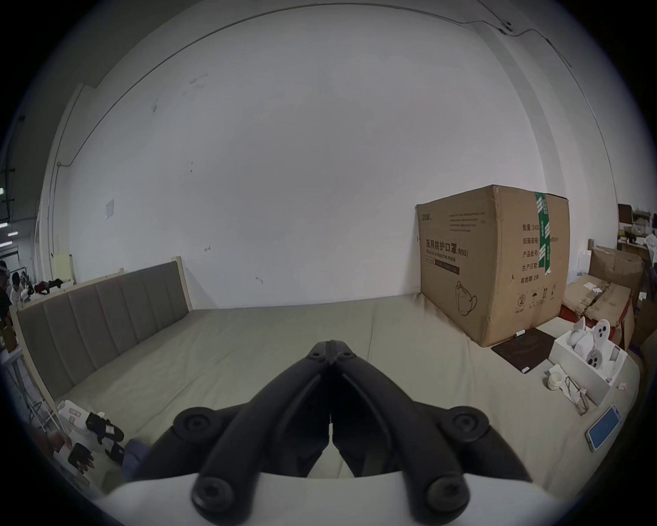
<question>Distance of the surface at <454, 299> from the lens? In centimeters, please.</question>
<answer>The estimated depth of the surface at <454, 299> from the camera is 67.2 centimetres.</answer>
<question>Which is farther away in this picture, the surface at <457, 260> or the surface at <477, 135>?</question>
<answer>In this photo, of the surface at <457, 260> and the surface at <477, 135>, the more distant one is the surface at <477, 135>.</answer>
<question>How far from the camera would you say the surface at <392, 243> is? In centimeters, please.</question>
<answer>Seen from the camera, the surface at <392, 243> lies at a depth of 103.0 centimetres.</answer>
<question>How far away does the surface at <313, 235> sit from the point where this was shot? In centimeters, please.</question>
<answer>The depth of the surface at <313, 235> is 104.1 centimetres.</answer>
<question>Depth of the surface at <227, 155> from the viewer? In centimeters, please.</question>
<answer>The surface at <227, 155> appears at a camera distance of 97.5 centimetres.</answer>
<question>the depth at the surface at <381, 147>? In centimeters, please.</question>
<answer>From where the picture was taken, the surface at <381, 147> is about 93.9 centimetres away.</answer>
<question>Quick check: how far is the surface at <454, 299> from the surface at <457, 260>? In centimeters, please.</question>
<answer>Measured point to point, the surface at <454, 299> and the surface at <457, 260> are 15.9 centimetres apart.</answer>
